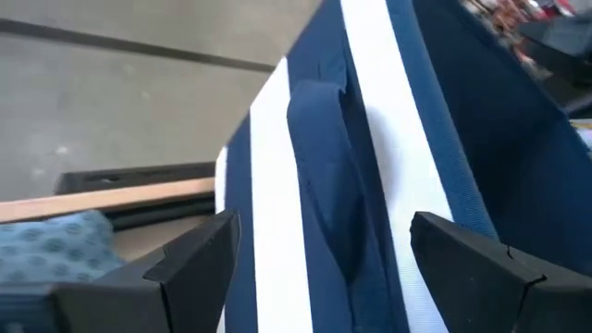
1. From the camera's viewpoint, is the surface at x=95, y=15 closer in than the surface at x=194, y=171? Reply YES or NO.
NO.
2. Which one's nearer, the surface at x=138, y=63 or the surface at x=86, y=116?
The surface at x=86, y=116.
3. camera to the surface at x=417, y=277 distance pls
In m, please.
About 0.11 m.
